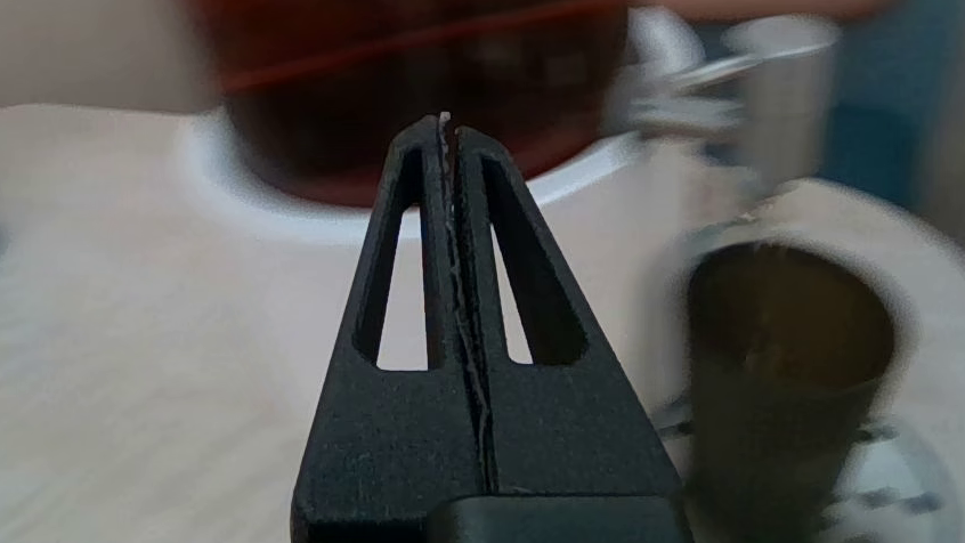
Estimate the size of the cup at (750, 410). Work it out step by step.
Physical size ~ 12.3 cm
Edge pixels: (706, 508), (820, 256)
Apparent size = sqrt((820 - 706)**2 + (508 - 256)**2) = 277 px
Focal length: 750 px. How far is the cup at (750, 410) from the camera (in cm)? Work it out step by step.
Distance from the camera = focal length * physical size / apparent size = 750 * 12.3 / 277 = 33.3 cm
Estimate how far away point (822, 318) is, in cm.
30.5
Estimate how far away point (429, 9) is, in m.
0.243
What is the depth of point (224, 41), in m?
0.263
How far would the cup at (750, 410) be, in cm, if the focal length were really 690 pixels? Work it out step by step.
Distance from the camera = focal length * physical size / apparent size = 690 * 12.3 / 277 = 30.6 cm
